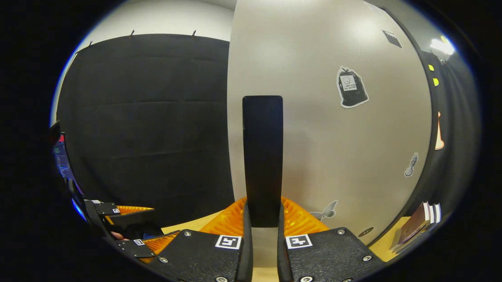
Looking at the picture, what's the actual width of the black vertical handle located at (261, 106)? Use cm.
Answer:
My estimate is 3.1 cm.
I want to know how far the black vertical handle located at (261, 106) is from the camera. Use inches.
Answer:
About 4.4 in from the camera.
